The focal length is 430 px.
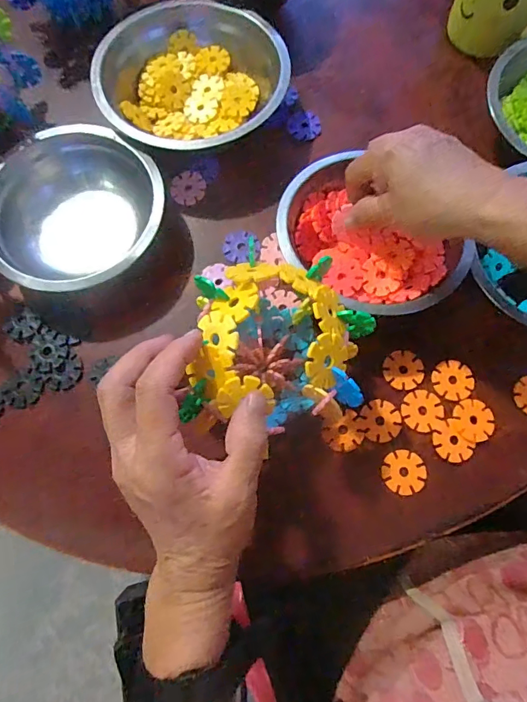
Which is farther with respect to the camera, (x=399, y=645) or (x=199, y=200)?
(x=199, y=200)

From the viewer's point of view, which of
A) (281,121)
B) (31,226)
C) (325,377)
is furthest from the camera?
(281,121)

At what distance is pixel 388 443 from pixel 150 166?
0.942 ft

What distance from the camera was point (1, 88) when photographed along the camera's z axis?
34.6 centimetres

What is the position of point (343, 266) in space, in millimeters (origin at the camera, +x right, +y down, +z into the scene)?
(63, -67, 341)

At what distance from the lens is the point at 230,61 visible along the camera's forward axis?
1.340 feet

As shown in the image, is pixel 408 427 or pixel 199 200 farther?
pixel 199 200

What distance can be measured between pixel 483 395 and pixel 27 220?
1.273ft

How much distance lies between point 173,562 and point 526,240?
0.260 m

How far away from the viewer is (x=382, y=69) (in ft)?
1.388

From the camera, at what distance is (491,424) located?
0.329 metres

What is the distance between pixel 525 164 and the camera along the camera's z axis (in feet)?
1.165

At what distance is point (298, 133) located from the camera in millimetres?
398

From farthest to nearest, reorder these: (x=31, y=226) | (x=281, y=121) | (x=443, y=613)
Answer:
(x=281, y=121)
(x=31, y=226)
(x=443, y=613)

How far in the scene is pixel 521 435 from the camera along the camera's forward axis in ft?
1.074

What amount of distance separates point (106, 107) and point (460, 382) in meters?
0.360

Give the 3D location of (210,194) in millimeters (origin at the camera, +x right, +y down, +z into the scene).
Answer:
(-47, -141, 390)

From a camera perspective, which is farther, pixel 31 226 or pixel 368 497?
pixel 31 226

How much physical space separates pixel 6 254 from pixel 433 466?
1.212 feet

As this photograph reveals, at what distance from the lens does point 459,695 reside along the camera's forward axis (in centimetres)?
23.2

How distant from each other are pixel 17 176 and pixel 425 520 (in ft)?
1.356

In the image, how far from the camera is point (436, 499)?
1.036 ft

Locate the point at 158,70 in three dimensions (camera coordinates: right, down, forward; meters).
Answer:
(-0.097, -0.259, 0.401)
